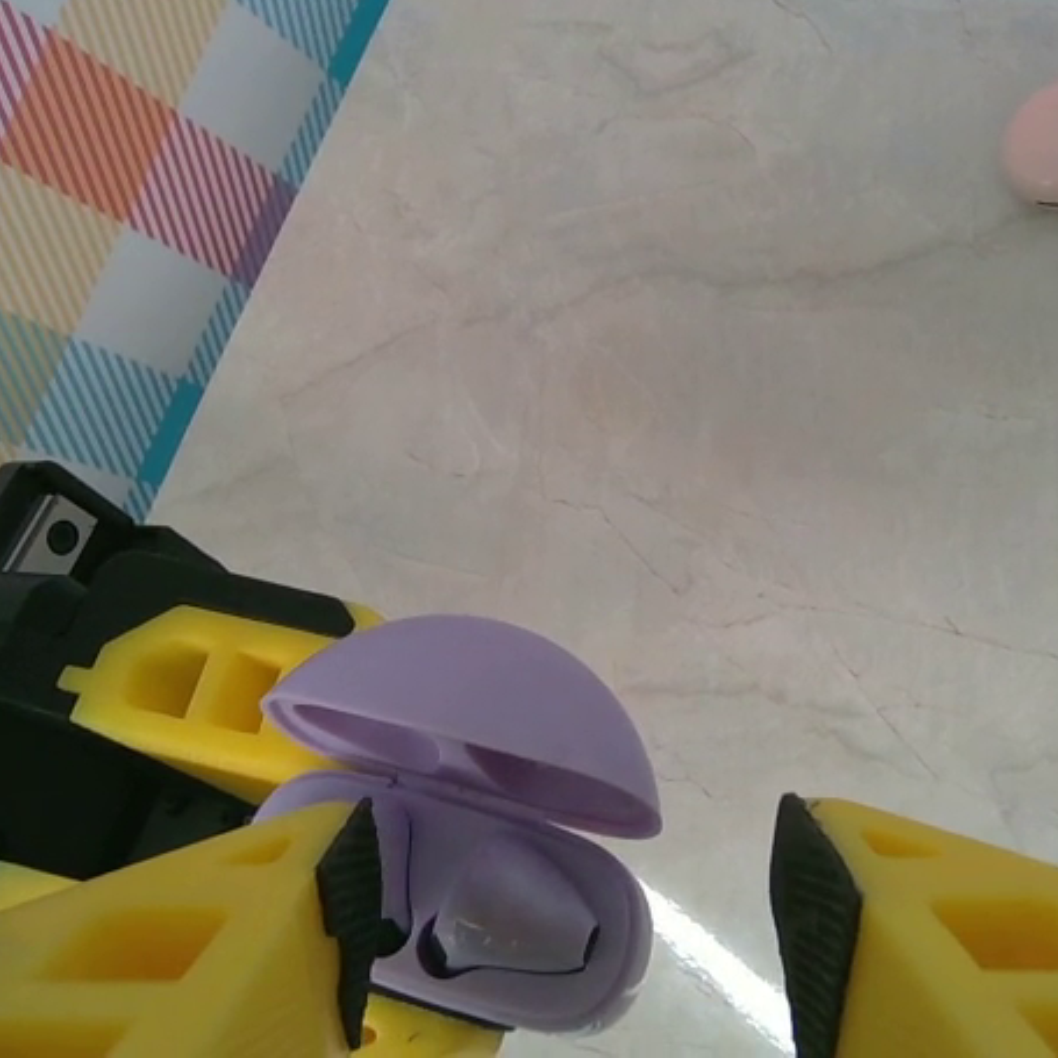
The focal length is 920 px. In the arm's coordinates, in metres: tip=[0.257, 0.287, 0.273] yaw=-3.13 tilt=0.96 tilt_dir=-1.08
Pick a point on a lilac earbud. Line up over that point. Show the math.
Lilac earbud: at (510, 917)
Spot straight below the gripper: (617, 846)
Gap right in the picture ≈ -0.010 m
Gap up in the picture ≈ -0.007 m
Picture right, in the arm's axes = (cos(yaw), sin(yaw)) = (cos(-3.13), sin(-3.13)) = (-1.000, -0.012)
Picture up, in the arm's axes = (-sin(yaw), cos(yaw)) = (0.012, -1.000)
Move = gap right × picture right + gap up × picture up = -0.010 × (-1.000, -0.012) + (-0.007) × (0.012, -1.000) = (0.010, 0.007) m
Goal = tip + move = (0.257, 0.287) + (0.010, 0.007) = (0.267, 0.294) m
Distance to move = √(0.010² + 0.007²) = 0.012 m
Lined up before the move (within 0.02 m)? 0.012 < 0.02, so yes
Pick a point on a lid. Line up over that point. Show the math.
Lid: at (473, 703)
Spot straight below the gripper: (617, 846)
Gap right in the picture ≈ -0.007 m
Gap up in the picture ≈ 0.014 m
Picture right, in the arm's axes = (cos(yaw), sin(yaw)) = (cos(-3.13), sin(-3.13)) = (-1.000, -0.012)
Picture up, in the arm's axes = (-sin(yaw), cos(yaw)) = (0.012, -1.000)
Move = gap right × picture right + gap up × picture up = -0.007 × (-1.000, -0.012) + 0.014 × (0.012, -1.000) = (0.007, -0.014) m
Goal = tip + move = (0.257, 0.287) + (0.007, -0.014) = (0.264, 0.273) m
Distance to move = √(0.007² + (-0.014)²) = 0.016 m
Lined up before the move (within 0.02 m)? 0.016 < 0.02, so yes
